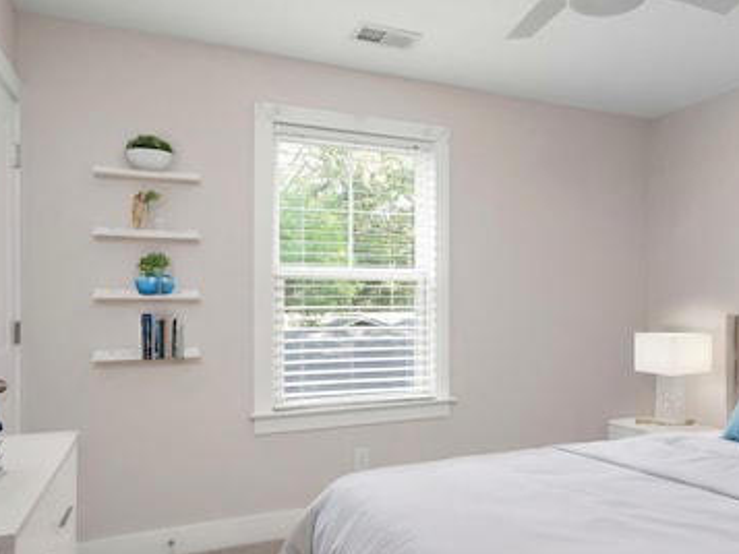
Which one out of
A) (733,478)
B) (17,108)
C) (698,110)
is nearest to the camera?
(733,478)

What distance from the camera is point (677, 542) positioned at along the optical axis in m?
1.94

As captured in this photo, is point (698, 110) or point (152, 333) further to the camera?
point (698, 110)

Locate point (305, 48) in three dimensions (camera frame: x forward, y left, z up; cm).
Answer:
(382, 32, 120)

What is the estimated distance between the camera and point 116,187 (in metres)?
3.65

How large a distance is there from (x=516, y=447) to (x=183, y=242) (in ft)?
7.75

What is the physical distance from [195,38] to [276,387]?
1.86 meters

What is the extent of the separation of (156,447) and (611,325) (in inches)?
118

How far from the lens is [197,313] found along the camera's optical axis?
375cm

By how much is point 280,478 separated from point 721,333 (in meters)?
2.82

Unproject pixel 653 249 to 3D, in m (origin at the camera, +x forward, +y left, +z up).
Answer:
(4.78, -2.04, 0.20)

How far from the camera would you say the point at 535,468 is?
2877mm

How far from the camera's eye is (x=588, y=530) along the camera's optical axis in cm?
208

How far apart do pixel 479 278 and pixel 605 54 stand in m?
1.50

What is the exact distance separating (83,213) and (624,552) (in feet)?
9.52

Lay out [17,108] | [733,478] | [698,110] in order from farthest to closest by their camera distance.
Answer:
[698,110]
[17,108]
[733,478]

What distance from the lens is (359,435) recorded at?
159 inches

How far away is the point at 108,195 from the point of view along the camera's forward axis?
3.64m

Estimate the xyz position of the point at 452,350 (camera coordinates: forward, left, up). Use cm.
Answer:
(426, -52, -46)

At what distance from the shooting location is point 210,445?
3749 mm

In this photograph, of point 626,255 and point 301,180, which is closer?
point 301,180

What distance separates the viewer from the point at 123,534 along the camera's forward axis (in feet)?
11.7

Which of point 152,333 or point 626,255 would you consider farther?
point 626,255
